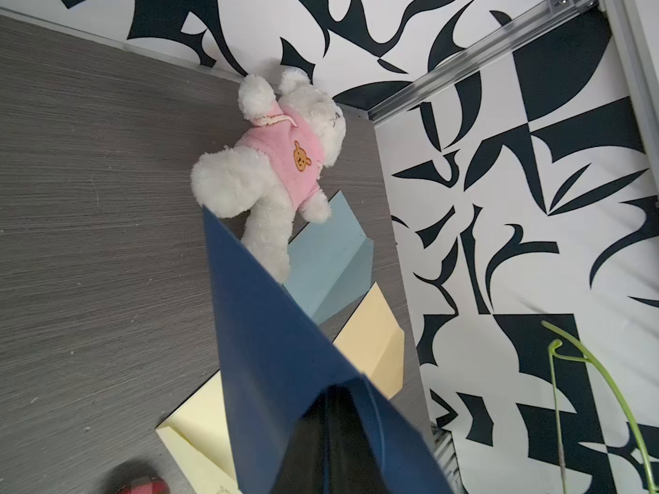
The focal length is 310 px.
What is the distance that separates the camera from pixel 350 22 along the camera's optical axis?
18.33 inches

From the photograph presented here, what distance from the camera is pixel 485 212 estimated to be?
641mm

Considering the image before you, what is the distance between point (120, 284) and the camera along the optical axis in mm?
344

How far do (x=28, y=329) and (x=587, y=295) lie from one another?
76.1 cm

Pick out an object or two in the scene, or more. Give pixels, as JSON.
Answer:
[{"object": "blue envelope", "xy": [279, 347]}]

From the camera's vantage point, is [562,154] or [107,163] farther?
[562,154]

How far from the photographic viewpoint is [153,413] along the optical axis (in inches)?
13.81

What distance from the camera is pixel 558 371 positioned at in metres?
0.58

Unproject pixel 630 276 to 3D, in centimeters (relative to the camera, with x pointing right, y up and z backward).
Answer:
(47.0, -4.3, -50.2)

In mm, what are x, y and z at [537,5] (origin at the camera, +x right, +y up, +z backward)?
(351, 383, -517)

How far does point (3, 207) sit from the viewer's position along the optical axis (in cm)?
28.7

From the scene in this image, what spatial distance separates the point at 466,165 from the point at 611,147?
0.23 metres

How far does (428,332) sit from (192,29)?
0.72 metres

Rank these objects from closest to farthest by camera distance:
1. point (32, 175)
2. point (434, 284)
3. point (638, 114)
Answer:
1. point (32, 175)
2. point (638, 114)
3. point (434, 284)

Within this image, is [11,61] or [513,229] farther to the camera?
[513,229]

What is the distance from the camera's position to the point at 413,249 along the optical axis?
765 mm

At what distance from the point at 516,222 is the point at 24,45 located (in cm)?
75.6

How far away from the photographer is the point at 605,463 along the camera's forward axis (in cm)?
55.3
